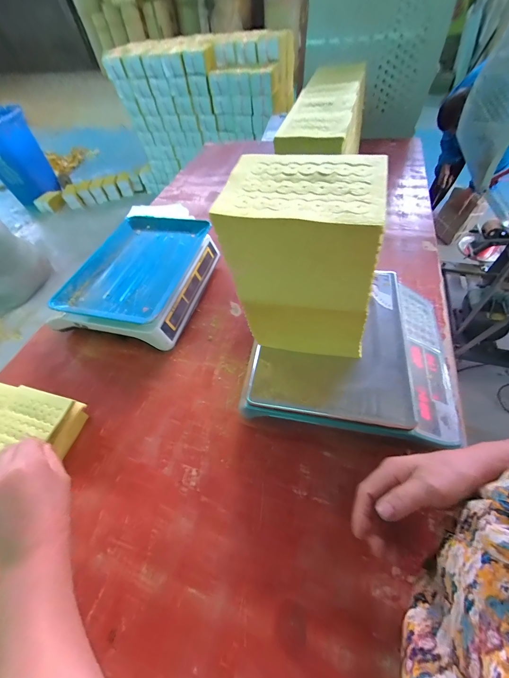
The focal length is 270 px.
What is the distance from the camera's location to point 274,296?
0.328 metres

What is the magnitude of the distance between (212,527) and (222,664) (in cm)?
13.3

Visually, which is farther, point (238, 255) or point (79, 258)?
point (79, 258)

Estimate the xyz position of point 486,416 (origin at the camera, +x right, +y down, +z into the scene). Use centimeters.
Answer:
(114.8, 38.5, 131.4)

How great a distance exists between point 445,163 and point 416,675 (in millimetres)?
2742

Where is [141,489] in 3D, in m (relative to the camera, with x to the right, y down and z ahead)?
(-0.179, 0.238, 0.421)

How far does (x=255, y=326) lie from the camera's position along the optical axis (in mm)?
389

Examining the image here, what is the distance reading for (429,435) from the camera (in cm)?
36.7

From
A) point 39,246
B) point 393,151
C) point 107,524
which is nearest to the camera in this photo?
point 107,524

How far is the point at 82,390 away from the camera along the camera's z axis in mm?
533

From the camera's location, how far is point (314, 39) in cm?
102.3

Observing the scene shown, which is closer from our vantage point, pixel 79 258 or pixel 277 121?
pixel 277 121

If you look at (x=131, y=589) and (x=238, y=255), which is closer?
(x=238, y=255)

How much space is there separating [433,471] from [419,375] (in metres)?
0.171

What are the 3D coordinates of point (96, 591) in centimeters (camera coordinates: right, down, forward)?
(-21.0, 33.7, 35.4)

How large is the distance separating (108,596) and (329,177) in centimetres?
57.8

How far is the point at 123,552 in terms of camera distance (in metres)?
0.378

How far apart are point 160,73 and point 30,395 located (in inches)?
90.44

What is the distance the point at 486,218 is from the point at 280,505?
2402 mm

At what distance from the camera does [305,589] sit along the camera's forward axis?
33.9 cm

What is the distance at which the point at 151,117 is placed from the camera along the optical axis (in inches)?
79.72

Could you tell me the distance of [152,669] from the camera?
0.304 meters

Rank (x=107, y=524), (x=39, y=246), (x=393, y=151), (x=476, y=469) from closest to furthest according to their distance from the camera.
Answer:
(x=476, y=469), (x=107, y=524), (x=393, y=151), (x=39, y=246)
